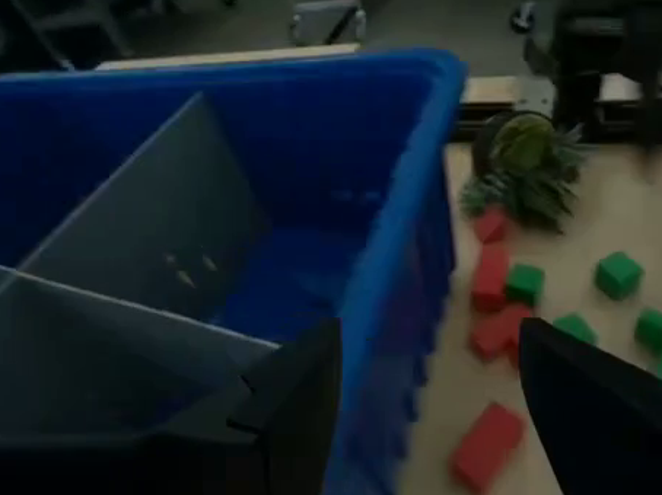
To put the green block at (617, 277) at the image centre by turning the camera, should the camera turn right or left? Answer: Right
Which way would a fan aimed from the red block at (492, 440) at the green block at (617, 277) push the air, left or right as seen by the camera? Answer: Right
